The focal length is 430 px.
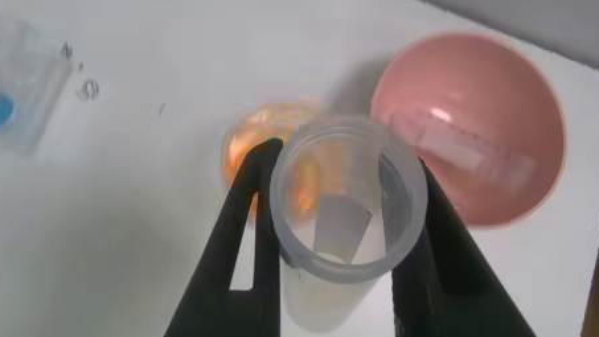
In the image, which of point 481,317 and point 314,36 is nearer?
point 481,317

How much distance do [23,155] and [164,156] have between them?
113 millimetres

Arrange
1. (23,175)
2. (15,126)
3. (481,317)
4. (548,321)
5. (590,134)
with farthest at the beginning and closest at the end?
(590,134), (548,321), (23,175), (15,126), (481,317)

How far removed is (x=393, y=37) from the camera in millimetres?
398

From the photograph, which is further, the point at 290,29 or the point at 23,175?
the point at 290,29

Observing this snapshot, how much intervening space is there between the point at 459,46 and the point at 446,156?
0.296 feet

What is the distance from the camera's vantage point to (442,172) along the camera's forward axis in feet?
1.218

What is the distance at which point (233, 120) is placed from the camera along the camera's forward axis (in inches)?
14.50

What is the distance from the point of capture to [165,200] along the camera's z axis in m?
0.350

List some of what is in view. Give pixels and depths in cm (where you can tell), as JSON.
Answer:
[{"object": "tube", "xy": [325, 298]}, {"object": "bowl", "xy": [472, 72], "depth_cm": 35.0}]

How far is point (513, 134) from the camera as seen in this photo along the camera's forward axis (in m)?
0.353

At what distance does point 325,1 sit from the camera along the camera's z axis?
39.8 centimetres

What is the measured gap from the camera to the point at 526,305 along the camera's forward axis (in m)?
0.367

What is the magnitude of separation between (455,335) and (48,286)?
13.64 inches

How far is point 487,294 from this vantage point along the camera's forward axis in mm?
78

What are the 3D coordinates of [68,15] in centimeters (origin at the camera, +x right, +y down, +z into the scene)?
(-20.1, -13.3, 37.0)

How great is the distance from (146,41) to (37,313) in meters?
0.238

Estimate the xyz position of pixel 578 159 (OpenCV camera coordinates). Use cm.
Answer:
(25.7, -0.8, 39.5)
